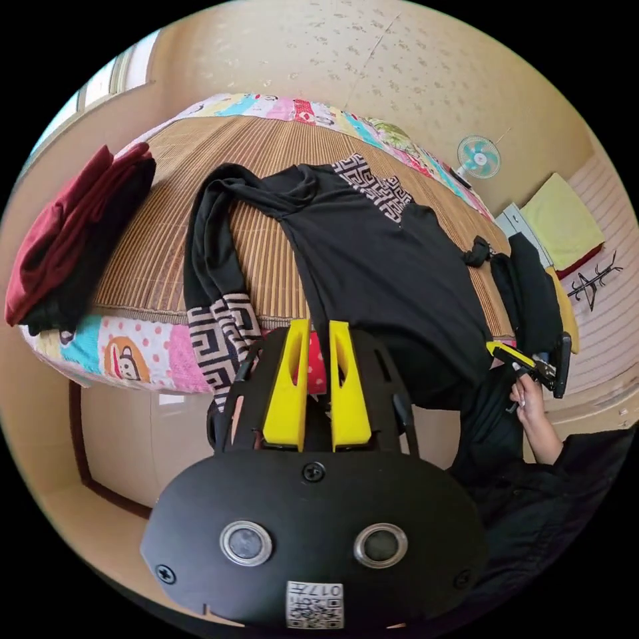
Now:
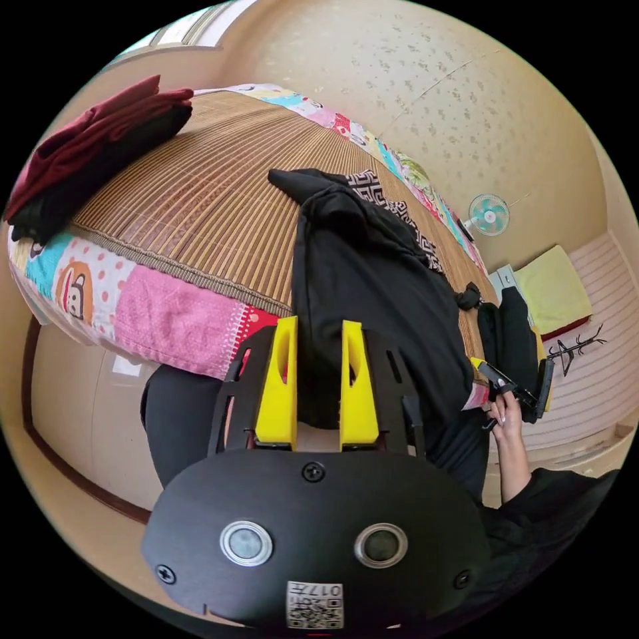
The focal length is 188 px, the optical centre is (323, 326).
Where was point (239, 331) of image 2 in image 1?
hidden
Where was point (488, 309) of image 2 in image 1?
[500, 261]
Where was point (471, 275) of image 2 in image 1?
[477, 226]
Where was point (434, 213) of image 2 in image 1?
[424, 172]
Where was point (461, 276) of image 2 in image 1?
[466, 231]
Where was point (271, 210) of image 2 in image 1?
[267, 236]
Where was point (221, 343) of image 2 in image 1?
hidden
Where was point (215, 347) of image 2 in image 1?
hidden
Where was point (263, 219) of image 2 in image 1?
[263, 249]
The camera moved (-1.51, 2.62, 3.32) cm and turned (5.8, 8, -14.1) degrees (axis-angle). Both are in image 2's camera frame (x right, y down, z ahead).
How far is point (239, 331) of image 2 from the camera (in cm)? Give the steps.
Same point in image 1: hidden, so can't triangulate
Estimated depth ≈ 14.9 cm
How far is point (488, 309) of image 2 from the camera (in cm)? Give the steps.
Same point in image 1: (500, 261)
Lens distortion: too large to triangulate
Estimated depth ≈ 51.0 cm
